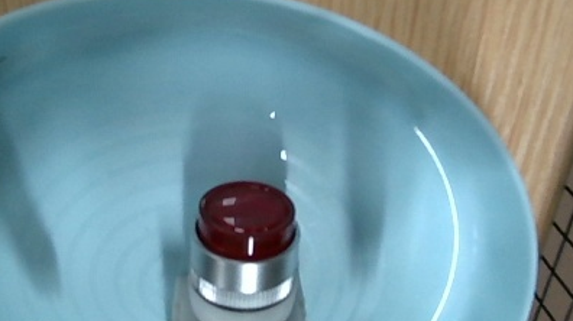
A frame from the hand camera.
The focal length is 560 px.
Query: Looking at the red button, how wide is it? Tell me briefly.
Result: About 2.3 centimetres.
